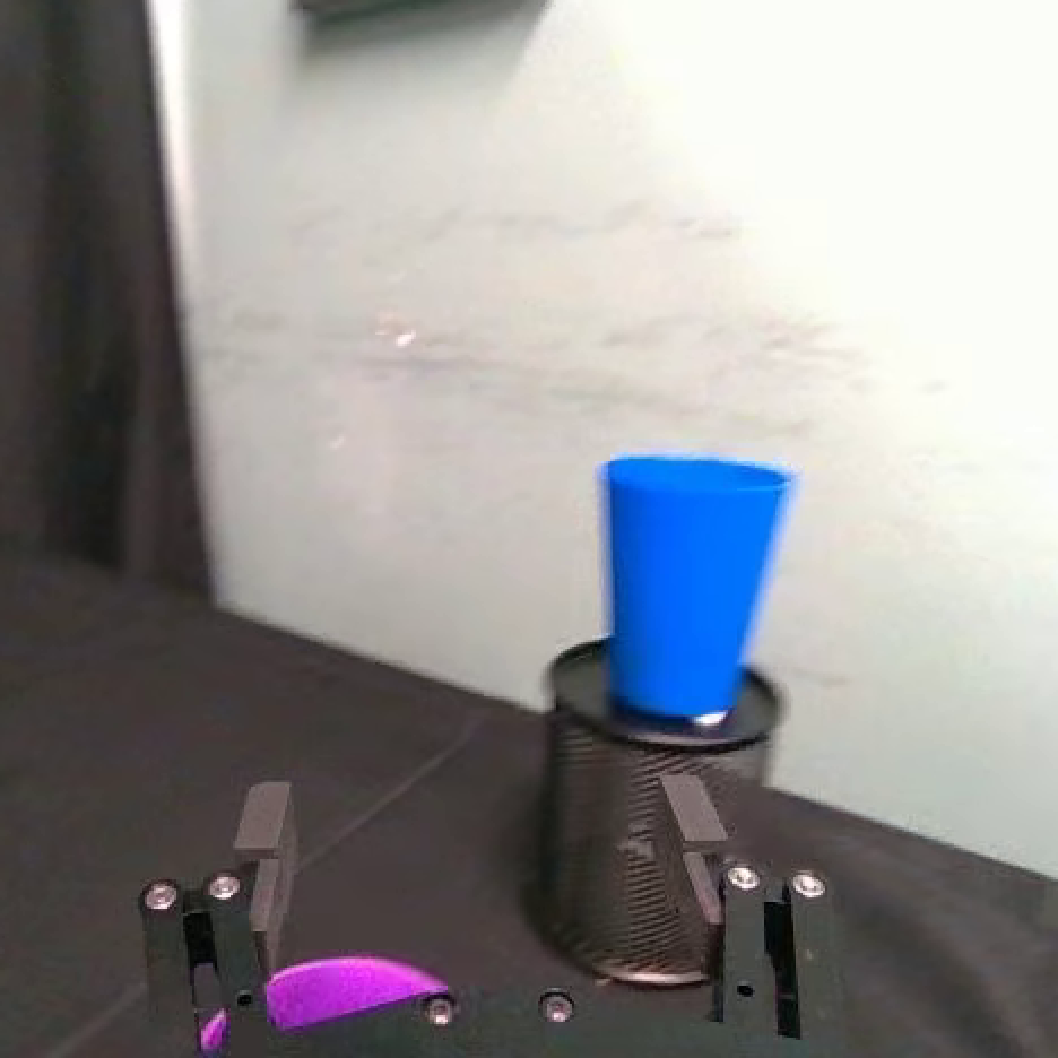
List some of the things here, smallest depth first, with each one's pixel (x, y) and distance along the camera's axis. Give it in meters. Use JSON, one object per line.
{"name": "blue plastic cup", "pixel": [690, 541], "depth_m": 0.283}
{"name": "black mesh pen holder", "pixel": [616, 887], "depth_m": 0.305}

